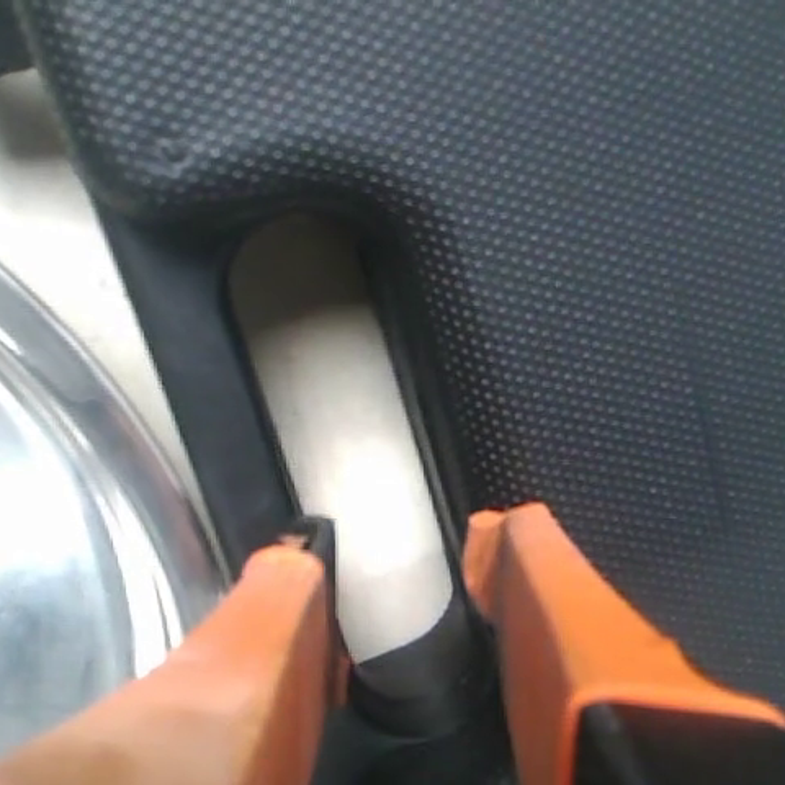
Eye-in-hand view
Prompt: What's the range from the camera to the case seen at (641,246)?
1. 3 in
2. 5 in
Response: 2

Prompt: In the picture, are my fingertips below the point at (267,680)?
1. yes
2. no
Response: 2

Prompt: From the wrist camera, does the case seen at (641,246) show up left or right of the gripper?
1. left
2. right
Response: 2

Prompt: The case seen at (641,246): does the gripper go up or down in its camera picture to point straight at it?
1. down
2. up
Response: 2

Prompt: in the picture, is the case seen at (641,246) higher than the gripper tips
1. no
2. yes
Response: 2

